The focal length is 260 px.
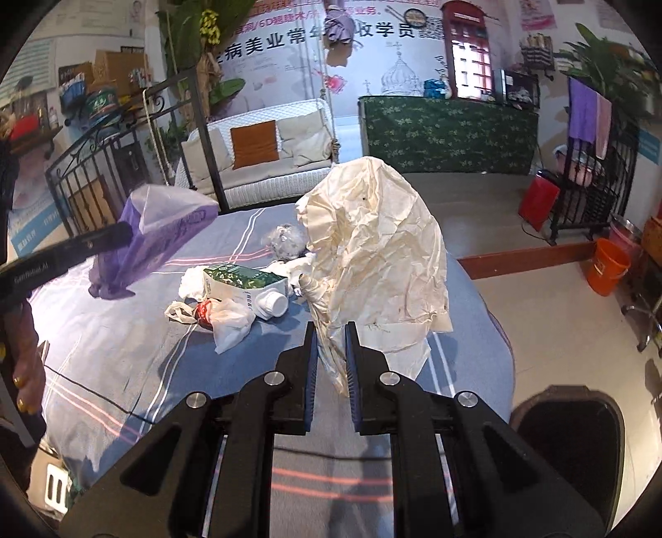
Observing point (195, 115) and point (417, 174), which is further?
point (417, 174)

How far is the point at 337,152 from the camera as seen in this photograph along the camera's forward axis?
1.34 metres

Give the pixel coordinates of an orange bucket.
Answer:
(608, 265)

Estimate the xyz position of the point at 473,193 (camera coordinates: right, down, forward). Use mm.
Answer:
(1075, -575, 1689)

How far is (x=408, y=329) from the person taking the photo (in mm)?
143

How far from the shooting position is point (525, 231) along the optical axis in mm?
1224

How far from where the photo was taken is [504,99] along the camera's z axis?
1681 millimetres

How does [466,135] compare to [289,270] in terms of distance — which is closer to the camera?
[289,270]

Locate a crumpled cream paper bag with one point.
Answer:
[372,253]

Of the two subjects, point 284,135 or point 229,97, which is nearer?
point 284,135

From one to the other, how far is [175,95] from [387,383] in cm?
276.6

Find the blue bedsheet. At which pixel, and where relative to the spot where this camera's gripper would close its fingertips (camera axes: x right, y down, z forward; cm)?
(137, 364), offset (-27.0, 9.6, 12.4)

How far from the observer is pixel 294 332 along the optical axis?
28.4 centimetres

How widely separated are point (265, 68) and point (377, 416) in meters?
2.78

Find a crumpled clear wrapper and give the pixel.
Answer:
(286, 244)

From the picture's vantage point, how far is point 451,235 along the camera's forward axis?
50.54 inches

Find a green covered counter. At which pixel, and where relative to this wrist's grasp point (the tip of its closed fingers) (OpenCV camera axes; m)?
(447, 133), offset (1.026, -1.251, 1.763)

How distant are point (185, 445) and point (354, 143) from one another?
2.71 meters

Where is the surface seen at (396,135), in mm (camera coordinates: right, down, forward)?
(547, -1157, 1954)

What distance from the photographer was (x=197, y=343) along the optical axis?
0.28 metres

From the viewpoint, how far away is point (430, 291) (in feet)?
0.48

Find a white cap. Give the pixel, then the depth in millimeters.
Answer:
(274,303), 282 millimeters

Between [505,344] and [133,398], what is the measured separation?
1.440 feet
